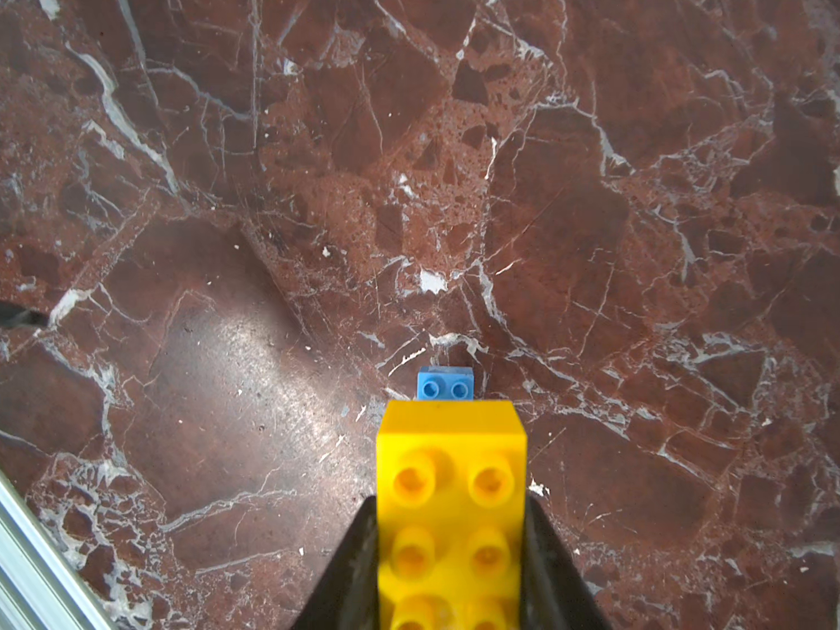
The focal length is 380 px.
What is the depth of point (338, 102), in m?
0.27
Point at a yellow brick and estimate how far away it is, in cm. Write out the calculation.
Pixel: (450, 446)
Endpoints: (378, 515), (523, 515)
Apparent size = 523 - 378 = 145 px
Actual size ≈ 3.1 cm
Depth = focal length × actual size / apparent size = 380 × 3.1 / 145 = 8.1 cm
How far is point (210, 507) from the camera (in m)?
0.28
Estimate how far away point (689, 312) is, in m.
0.27
